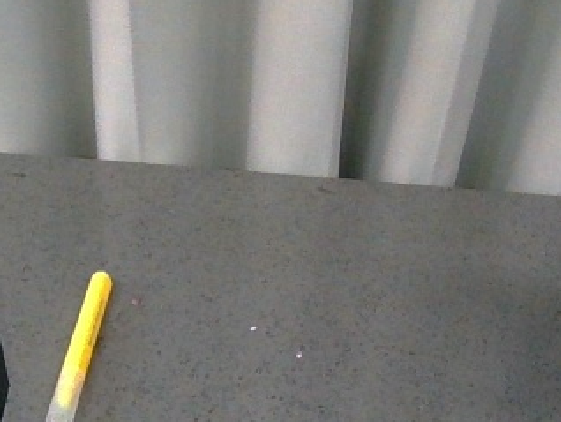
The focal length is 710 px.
Let me know whether the spot at [381, 20] is farther from the camera than 30 cm.
Yes
Work out how far the spot at [203, 149] is from the camera's viewpoint. (Unit: centimeters) A rough figure will do. Leave out the unit.
70
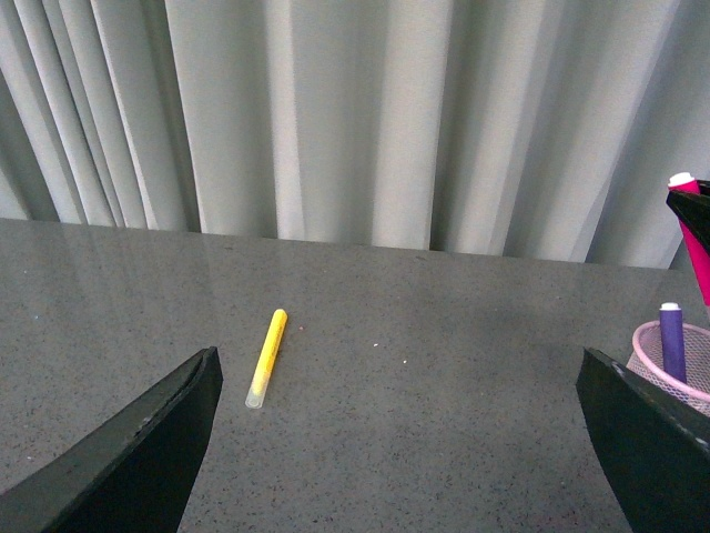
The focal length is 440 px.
Let me know whether the spot at [325, 202] is farther from the camera than 150 cm.
No
Work out how far the spot at [315, 139] is from the camera's viewpoint. (Unit: centimeters) A rough figure will do. Leave out the unit.
60
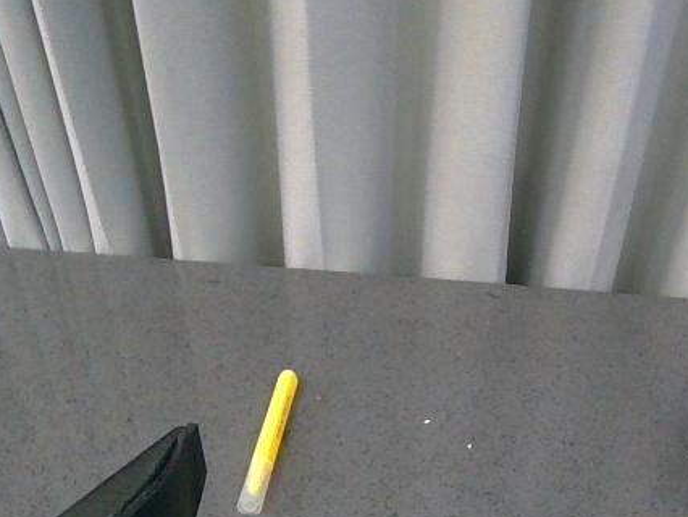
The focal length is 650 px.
Let me know whether the spot at [238, 330] is farther from the camera than 30 cm.
Yes
Work out how far the spot at [475, 467] is from the camera's viewpoint. (Unit: centimeters) A rough figure will do. Leave out the unit.
43
